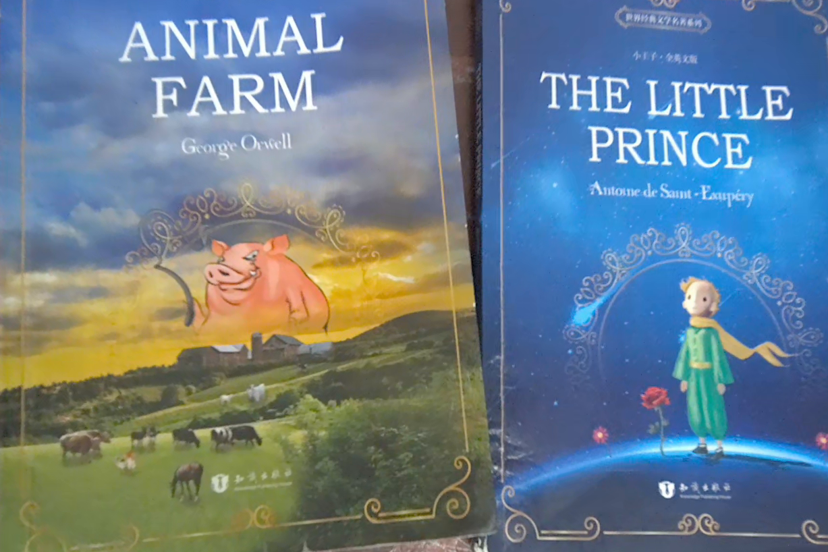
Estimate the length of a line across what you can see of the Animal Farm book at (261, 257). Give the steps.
Actual size ≈ 14.9 cm
Edges: (0, 257), (469, 257)
Size in pixels = 469 - 0 = 469 px
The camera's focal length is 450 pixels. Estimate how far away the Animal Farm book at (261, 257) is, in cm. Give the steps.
Depth = focal length * actual size / size in pixels = 450 * 14.9 / 469 = 14.3 cm
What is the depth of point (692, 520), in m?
0.15
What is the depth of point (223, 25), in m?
0.16
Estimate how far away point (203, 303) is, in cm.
14.6
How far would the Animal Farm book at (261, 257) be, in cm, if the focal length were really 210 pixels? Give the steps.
Depth = focal length * actual size / size in pixels = 210 * 14.9 / 469 = 6.7 cm
